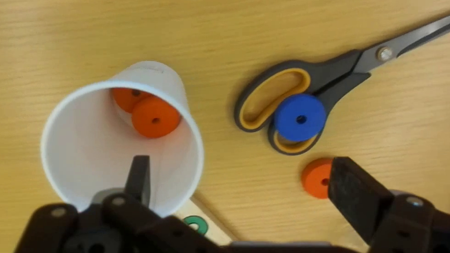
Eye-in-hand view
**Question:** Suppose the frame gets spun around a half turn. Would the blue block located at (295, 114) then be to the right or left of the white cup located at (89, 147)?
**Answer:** left

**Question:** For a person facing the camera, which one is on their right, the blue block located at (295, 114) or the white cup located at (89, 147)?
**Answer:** the white cup

